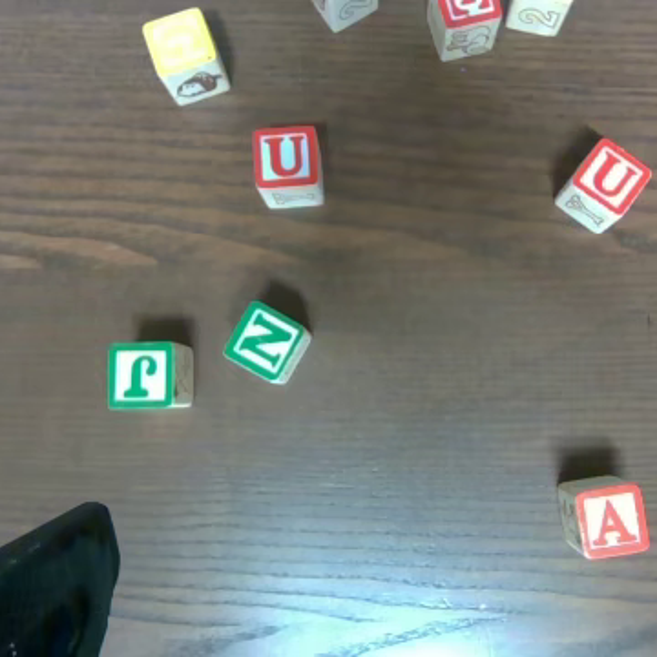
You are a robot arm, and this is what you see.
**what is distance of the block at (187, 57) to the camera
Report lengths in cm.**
28.9 centimetres

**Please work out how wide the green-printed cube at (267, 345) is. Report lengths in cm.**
3.3 centimetres

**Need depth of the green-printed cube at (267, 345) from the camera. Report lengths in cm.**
27.3 centimetres

